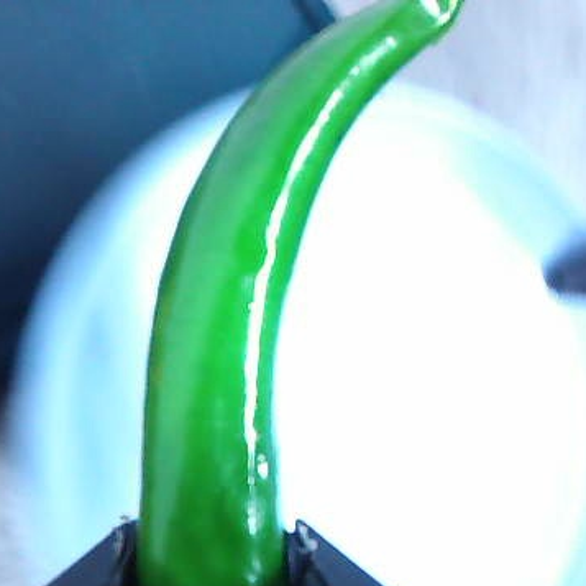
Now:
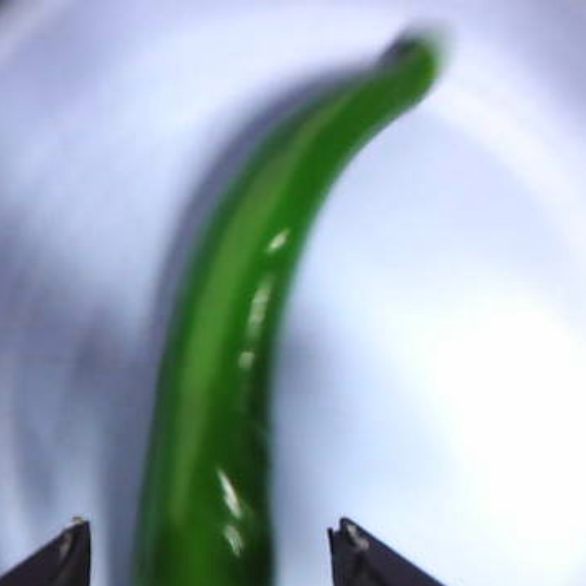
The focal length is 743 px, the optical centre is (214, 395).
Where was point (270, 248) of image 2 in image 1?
moved
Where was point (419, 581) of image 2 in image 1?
on the gripper
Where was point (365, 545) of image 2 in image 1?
on the gripper
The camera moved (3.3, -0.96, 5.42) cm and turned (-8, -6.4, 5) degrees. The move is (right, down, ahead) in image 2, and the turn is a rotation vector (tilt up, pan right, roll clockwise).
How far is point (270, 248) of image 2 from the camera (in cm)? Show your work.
In image 1: it moved, so can't triangulate
Depth by eye ~ 18.0 cm
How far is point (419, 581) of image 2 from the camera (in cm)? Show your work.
In image 1: it moves with the camera, so can't triangulate
Depth by eye ~ 10.6 cm
